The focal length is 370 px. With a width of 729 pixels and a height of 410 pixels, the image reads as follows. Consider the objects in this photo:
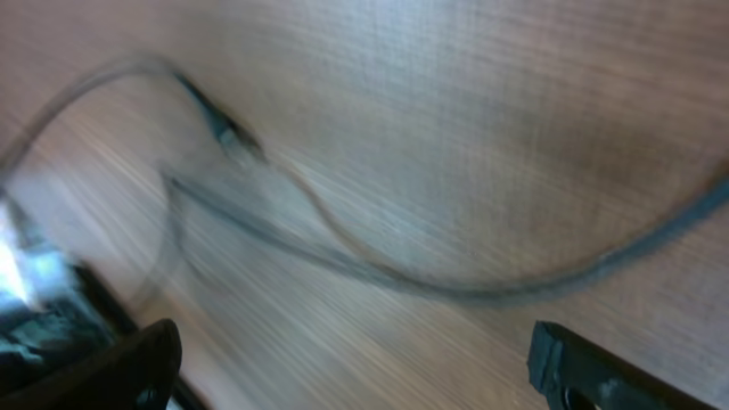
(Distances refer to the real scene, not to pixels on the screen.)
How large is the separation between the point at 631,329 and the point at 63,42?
45.2cm

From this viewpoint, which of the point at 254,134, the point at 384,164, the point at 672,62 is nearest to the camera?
the point at 672,62

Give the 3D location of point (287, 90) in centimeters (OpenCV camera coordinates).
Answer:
(-3.4, -5.2, 16.9)

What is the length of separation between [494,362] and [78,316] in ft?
1.597

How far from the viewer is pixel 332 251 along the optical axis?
0.179 m

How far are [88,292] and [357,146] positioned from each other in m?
0.477

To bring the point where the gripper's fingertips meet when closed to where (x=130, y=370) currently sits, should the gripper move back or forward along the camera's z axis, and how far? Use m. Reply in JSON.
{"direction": "back", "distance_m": 0.021}

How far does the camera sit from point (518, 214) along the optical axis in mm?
119

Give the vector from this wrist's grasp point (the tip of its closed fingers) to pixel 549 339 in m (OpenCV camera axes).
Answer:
(0.046, -0.002, -0.005)

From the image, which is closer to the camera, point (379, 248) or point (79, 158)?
point (379, 248)

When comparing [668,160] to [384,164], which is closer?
[668,160]

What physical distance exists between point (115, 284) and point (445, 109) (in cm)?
46.7

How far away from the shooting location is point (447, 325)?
14.8cm

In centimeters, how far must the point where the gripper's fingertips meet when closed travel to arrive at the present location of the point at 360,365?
10.6

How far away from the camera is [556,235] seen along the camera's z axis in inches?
4.46

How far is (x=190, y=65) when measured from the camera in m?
0.213

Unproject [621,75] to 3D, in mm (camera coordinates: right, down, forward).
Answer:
(66, -33, 93)

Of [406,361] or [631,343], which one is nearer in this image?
[631,343]

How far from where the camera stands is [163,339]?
87 millimetres

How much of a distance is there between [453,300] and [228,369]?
0.231m

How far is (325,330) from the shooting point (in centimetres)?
20.0

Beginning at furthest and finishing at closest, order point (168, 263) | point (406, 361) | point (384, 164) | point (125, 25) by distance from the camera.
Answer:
1. point (168, 263)
2. point (125, 25)
3. point (406, 361)
4. point (384, 164)

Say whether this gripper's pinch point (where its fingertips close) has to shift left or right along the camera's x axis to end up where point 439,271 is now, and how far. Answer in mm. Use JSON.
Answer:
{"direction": "right", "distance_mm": 31}

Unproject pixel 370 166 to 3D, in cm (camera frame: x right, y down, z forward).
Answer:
(0.4, -1.5, 15.1)

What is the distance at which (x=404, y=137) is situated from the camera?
0.137 metres

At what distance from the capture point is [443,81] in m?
0.123

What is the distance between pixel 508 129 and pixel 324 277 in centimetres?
11.6
